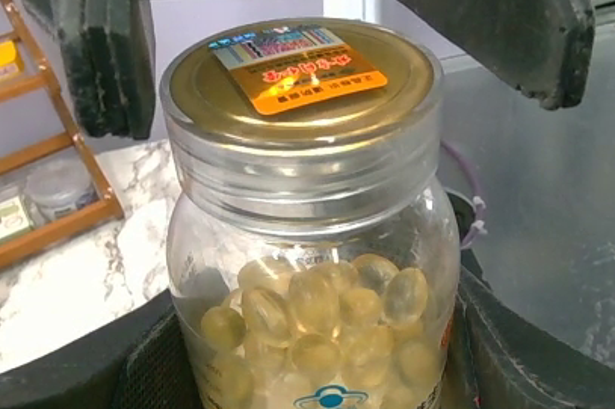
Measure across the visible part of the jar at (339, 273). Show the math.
Real size ≈ 4.6 cm
Endpoints: (173, 291), (459, 261)
Size in pixels = √((459 − 173)² + (291 − 261)²) = 288 px
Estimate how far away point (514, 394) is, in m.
0.072
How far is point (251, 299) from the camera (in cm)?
8.4
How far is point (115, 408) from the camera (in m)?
0.075
